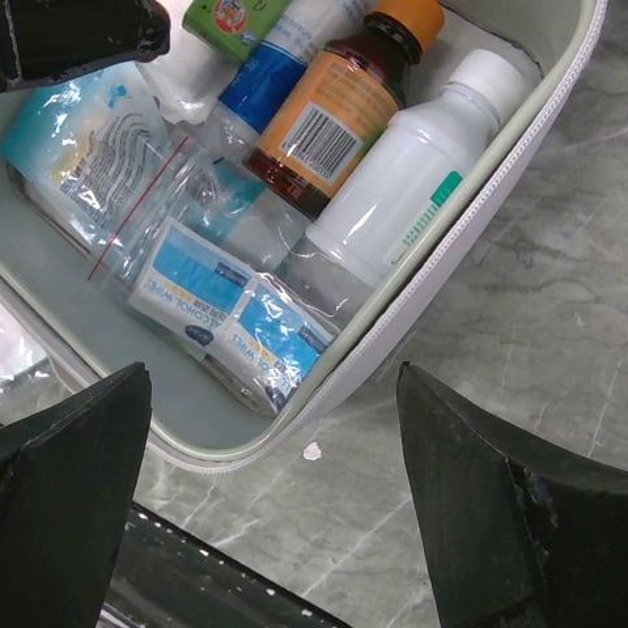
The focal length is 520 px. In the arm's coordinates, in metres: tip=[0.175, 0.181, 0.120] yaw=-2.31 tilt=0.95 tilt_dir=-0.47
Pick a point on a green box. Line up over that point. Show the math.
Green box: at (233, 26)
Going straight down, the gripper lands at: (308, 367)
Error right in the image: about -0.050 m
Error up in the image: about 0.151 m
Image right, in the arm's axes = (cos(yaw), sin(yaw)) = (cos(-2.31), sin(-2.31)) = (-0.674, -0.739)
Image up, in the arm's axes = (-sin(yaw), cos(yaw)) = (0.739, -0.674)
Move = error right * image right + error up * image up = -0.050 * (-0.674, -0.739) + 0.151 * (0.739, -0.674) = (0.145, -0.065) m
Target = tip + move = (0.175, 0.181) + (0.145, -0.065) = (0.320, 0.116) m
Distance to move = sqrt(0.145^2 + (-0.065)^2) = 0.159 m
Lined up to begin with (within 0.02 m)? 0.159 >= 0.02, so no
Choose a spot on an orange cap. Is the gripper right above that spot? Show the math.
Orange cap: at (416, 22)
Going straight down, the gripper lands at: (308, 367)
Error right in the image: about 0.033 m
Error up in the image: about 0.137 m
Image right, in the arm's axes = (cos(yaw), sin(yaw)) = (cos(-2.31), sin(-2.31)) = (-0.674, -0.739)
Image up, in the arm's axes = (-sin(yaw), cos(yaw)) = (0.739, -0.674)
Move = error right * image right + error up * image up = 0.033 * (-0.674, -0.739) + 0.137 * (0.739, -0.674) = (0.079, -0.117) m
Target = tip + move = (0.175, 0.181) + (0.079, -0.117) = (0.254, 0.064) m
Distance to move = sqrt(0.079^2 + (-0.117)^2) = 0.141 m
Lined up (within 0.02 m)? 0.141 >= 0.02, so no
